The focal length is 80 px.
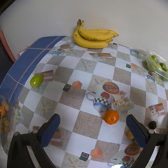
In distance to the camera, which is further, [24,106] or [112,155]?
[24,106]

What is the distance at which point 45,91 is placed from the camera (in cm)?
23.8

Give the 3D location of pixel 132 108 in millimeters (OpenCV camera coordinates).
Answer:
(141, 72, 195)

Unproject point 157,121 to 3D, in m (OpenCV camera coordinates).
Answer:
(0.248, 0.122, 0.159)

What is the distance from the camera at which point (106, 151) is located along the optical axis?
0.141m

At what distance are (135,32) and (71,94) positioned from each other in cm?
41.7

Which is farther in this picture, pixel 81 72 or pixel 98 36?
pixel 98 36

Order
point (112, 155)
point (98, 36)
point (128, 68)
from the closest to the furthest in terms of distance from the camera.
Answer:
point (112, 155) < point (128, 68) < point (98, 36)

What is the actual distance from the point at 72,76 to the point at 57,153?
0.797 feet

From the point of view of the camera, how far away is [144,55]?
1.076 feet

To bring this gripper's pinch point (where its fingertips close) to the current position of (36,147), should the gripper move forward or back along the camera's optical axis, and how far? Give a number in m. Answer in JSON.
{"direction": "back", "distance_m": 0.085}

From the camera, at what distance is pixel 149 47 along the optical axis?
289 mm

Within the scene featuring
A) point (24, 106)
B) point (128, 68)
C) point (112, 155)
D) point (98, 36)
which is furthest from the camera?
point (98, 36)

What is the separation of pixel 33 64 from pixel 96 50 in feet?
0.981

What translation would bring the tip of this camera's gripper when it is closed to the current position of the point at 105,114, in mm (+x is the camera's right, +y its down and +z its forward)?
(37, 27, 47)

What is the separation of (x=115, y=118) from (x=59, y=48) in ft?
1.255

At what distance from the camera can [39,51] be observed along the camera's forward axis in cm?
37.0

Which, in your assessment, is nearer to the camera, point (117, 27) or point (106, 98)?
point (106, 98)

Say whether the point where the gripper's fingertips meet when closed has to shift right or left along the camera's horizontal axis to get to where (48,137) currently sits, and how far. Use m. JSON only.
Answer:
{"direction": "left", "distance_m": 0.055}

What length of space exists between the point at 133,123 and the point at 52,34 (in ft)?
2.040

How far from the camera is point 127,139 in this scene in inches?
5.96

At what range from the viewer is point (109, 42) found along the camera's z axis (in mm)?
371

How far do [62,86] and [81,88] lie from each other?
0.207 ft

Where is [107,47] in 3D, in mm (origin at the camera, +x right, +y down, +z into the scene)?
(109, -182, 349)

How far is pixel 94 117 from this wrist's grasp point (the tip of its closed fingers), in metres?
0.079

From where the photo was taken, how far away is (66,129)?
17.9 centimetres

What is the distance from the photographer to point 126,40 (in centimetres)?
33.4
